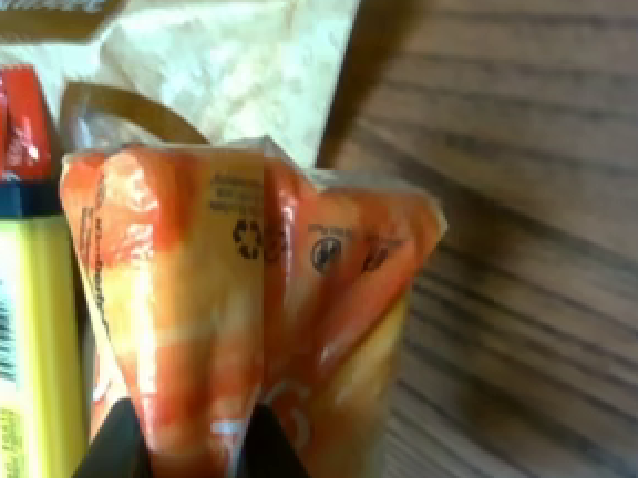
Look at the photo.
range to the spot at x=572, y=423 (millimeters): 129
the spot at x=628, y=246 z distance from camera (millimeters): 120
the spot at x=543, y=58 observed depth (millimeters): 125
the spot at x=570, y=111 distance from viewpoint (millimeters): 123
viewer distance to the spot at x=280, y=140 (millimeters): 146
